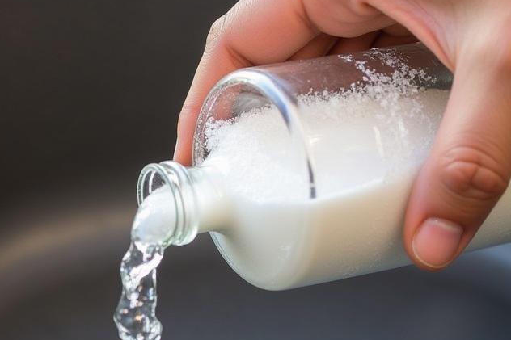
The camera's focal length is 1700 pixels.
Question: The bottle neck: how wide?
Answer: 2.7 cm

Question: Let me know the depth of the bottle neck.
Answer: 55.3 cm

